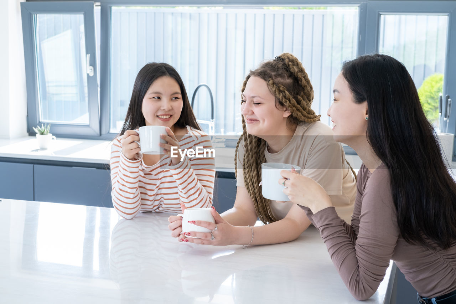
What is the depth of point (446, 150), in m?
2.791
